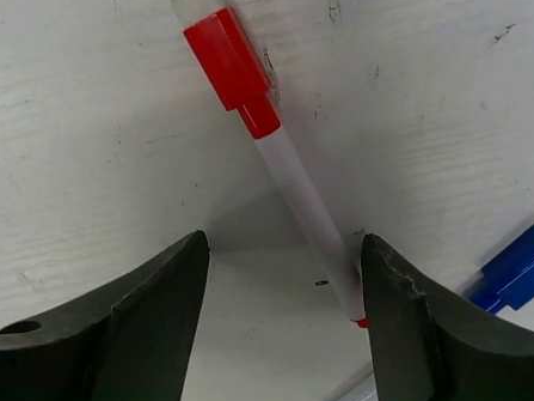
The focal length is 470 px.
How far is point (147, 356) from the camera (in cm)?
9.5
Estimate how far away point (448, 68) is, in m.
0.129
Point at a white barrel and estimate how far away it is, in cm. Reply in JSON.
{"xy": [276, 150], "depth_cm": 13.4}
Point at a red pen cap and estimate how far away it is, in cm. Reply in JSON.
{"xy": [215, 36], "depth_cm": 11.7}
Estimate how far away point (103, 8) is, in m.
0.127
